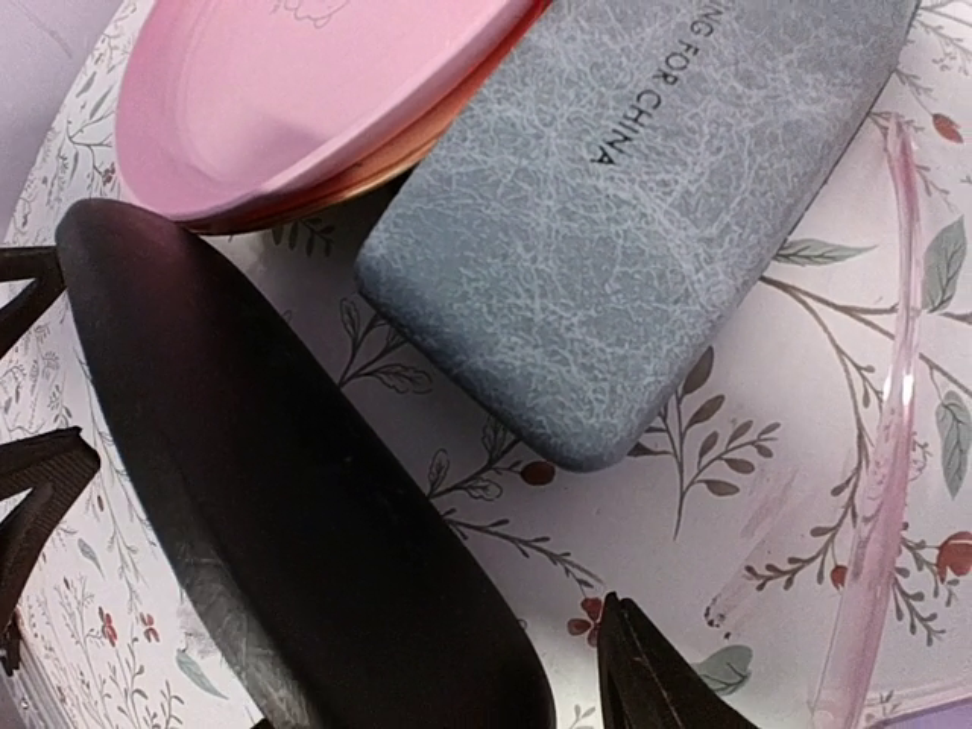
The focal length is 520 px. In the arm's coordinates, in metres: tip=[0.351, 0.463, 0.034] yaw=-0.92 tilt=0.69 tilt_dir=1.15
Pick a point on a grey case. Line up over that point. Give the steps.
Grey case: pixel (602, 205)
Spot straight below the gripper: (530, 595)
Gap right in the picture ≈ 0.027 m
Gap up in the picture ≈ 0.076 m
Picture right, in the arm's axes = (cos(yaw), sin(yaw)) = (cos(-0.92), sin(-0.92)) = (0.606, -0.796)
Picture up, in the arm's axes = (-sin(yaw), cos(yaw)) = (0.796, 0.606)
Move = gap right × picture right + gap up × picture up = 0.027 × (0.606, -0.796) + 0.076 × (0.796, 0.606) = (0.077, 0.025) m
Goal = tip + move = (0.351, 0.463) + (0.077, 0.025) = (0.428, 0.488) m
Length of the move = √(0.077² + 0.025²) = 0.081 m
Lined up before the move (within 0.02 m)? 0.081 ≥ 0.02, so no
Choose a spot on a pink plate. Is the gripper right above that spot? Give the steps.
Pink plate: pixel (251, 99)
Spot straight below the gripper: (530, 595)
Gap right in the picture ≈ -0.086 m
Gap up in the picture ≈ 0.152 m
Picture right, in the arm's axes = (cos(yaw), sin(yaw)) = (cos(-0.92), sin(-0.92)) = (0.606, -0.796)
Picture up, in the arm's axes = (-sin(yaw), cos(yaw)) = (0.796, 0.606)
Move = gap right × picture right + gap up × picture up = -0.086 × (0.606, -0.796) + 0.152 × (0.796, 0.606) = (0.069, 0.161) m
Goal = tip + move = (0.351, 0.463) + (0.069, 0.161) = (0.420, 0.624) m
Length of the move = √(0.069² + 0.161²) = 0.175 m
Lined up (within 0.02 m)? 0.175 ≥ 0.02, so no
